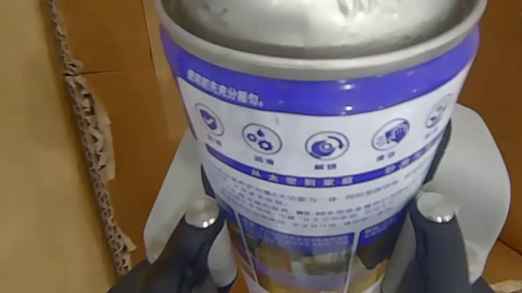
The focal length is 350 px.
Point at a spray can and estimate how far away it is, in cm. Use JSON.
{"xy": [318, 24], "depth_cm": 5.7}
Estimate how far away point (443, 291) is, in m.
0.070
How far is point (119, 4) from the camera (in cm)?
20.3
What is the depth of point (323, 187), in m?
0.074
